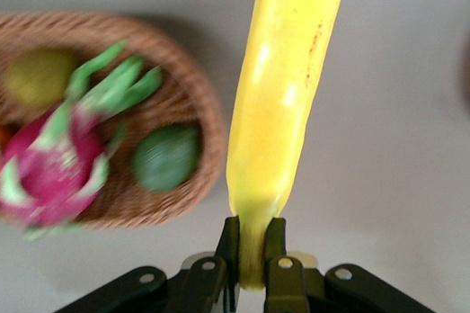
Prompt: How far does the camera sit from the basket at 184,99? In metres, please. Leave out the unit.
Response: 0.400

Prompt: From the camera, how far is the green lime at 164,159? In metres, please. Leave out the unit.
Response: 0.367

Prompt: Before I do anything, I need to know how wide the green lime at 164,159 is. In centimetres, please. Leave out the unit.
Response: 7.1

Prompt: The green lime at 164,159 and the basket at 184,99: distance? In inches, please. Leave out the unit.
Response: 2.9

